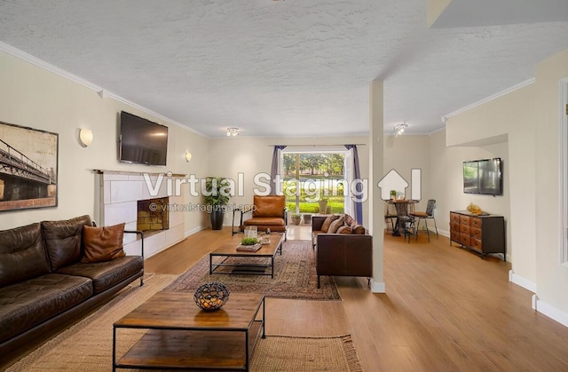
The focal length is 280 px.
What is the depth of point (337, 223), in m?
4.04
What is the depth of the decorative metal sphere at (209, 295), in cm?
195.0
